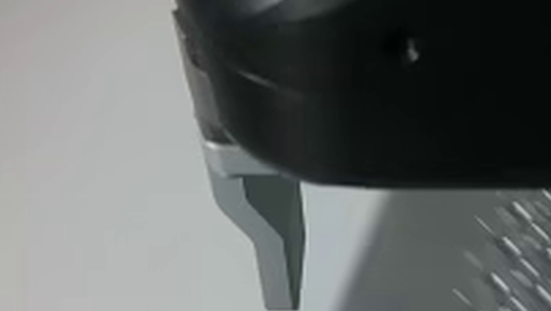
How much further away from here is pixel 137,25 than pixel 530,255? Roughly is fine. 5 inches.
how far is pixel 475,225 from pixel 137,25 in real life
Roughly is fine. 9 inches.
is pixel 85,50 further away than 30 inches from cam No.
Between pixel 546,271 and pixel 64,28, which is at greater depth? Pixel 64,28.
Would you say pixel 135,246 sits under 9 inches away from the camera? No.
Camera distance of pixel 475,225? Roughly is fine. 14 inches.
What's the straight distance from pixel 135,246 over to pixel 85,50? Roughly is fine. 5 inches.
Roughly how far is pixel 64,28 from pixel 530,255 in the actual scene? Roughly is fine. 11 inches.
